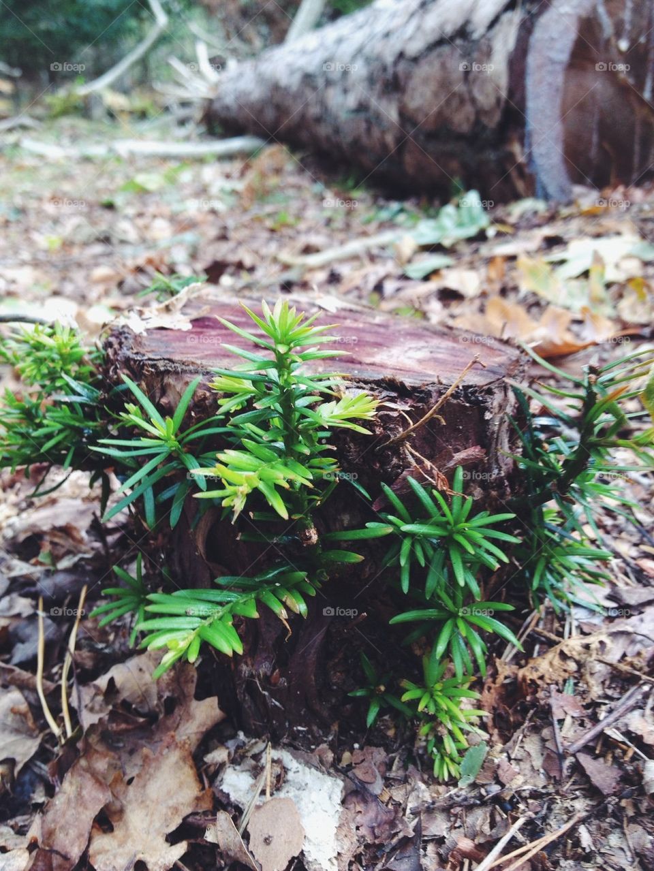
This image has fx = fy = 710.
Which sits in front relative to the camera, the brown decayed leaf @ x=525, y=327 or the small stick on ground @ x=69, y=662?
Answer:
small stick on ground
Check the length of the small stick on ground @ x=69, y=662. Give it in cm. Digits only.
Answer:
6.4
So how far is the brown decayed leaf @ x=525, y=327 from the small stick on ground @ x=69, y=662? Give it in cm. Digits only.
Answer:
28.2
